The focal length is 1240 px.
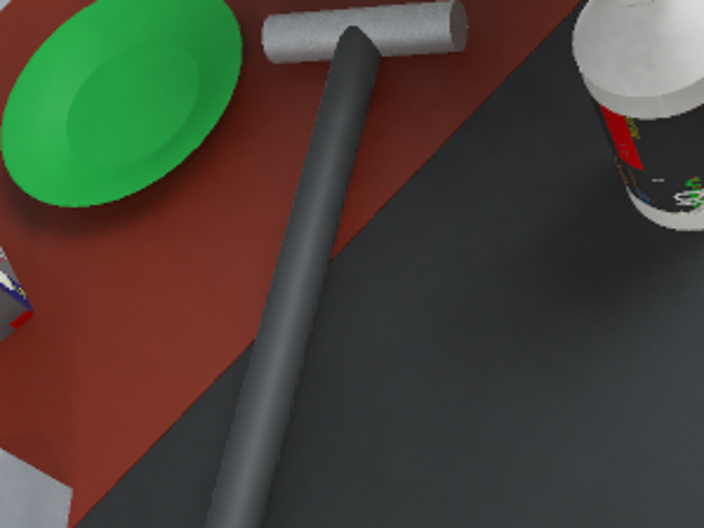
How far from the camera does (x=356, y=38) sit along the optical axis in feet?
2.130

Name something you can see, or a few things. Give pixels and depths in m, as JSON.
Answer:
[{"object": "plate", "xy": [121, 93], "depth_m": 0.732}, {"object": "bottle", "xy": [672, 81], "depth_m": 0.461}]

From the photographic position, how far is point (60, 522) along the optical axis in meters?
0.599

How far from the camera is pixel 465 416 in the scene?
54.8cm

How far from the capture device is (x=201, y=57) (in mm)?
716

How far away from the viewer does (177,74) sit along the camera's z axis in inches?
28.38

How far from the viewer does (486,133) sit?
0.619 m

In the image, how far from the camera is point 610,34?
463 mm

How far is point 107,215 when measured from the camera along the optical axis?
69.4cm
